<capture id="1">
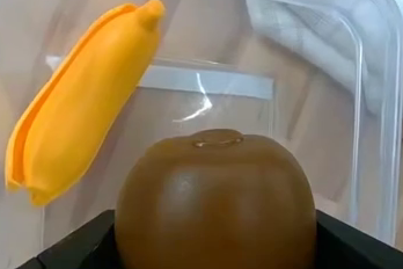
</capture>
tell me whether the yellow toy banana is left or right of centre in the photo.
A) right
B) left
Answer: B)
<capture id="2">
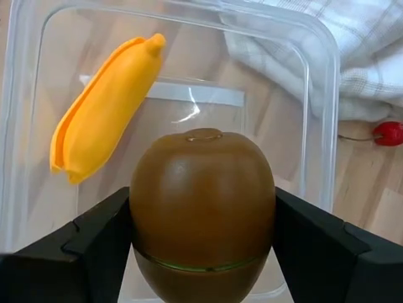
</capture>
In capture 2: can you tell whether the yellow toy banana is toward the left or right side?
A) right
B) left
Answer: B)
